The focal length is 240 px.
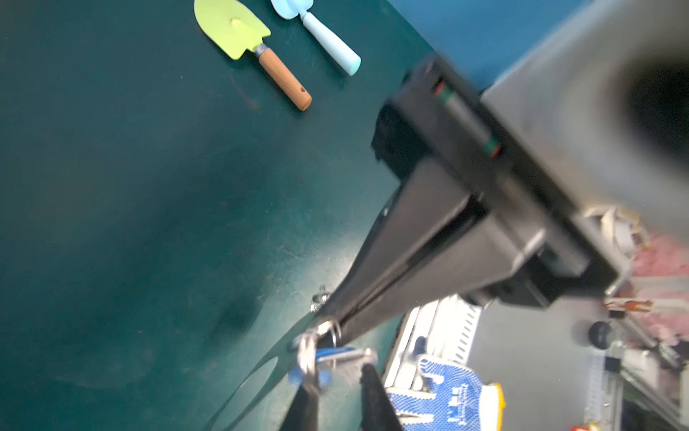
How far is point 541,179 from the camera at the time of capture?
0.080 meters

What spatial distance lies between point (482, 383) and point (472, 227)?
428mm

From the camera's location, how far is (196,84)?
29.8 cm

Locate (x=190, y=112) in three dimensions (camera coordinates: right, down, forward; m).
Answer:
(-0.180, -0.142, 0.290)

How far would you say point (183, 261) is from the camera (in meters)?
0.266

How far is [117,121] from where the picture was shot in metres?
0.262

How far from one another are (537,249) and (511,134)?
42mm

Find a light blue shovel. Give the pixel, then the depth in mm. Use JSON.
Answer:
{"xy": [327, 40], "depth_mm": 354}

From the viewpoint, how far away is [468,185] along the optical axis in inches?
3.40

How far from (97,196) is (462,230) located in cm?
33.5

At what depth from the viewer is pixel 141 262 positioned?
0.828 ft

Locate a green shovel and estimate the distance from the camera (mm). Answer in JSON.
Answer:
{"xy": [239, 29], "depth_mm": 315}

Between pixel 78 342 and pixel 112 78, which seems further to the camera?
pixel 112 78

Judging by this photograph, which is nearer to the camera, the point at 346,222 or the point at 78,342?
the point at 78,342

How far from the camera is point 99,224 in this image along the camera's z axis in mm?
244

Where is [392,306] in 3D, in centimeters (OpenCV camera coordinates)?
(2.1, 2.5, 9.4)

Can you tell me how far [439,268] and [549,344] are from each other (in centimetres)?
57.0

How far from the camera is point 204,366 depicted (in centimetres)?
26.0

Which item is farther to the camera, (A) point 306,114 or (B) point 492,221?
(A) point 306,114
